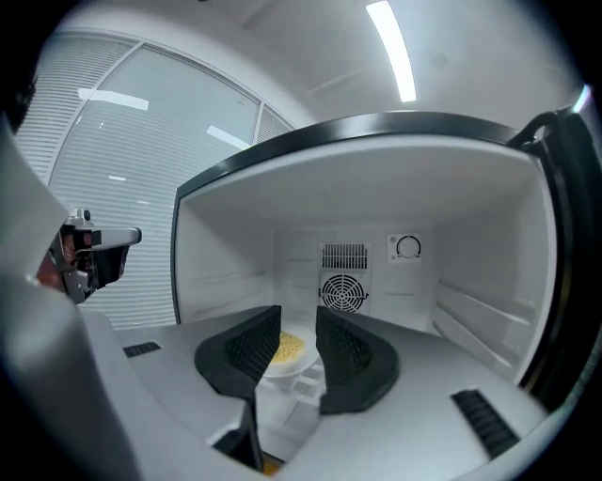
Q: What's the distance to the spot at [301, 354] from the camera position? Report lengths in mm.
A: 186mm.
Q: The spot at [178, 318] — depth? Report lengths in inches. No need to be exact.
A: 6in.
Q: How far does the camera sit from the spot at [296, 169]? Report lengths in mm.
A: 97mm.
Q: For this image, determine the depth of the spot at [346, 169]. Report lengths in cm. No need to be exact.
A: 9cm.
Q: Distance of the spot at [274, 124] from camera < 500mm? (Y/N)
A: N.
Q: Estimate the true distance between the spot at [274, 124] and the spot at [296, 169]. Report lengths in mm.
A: 1461mm.
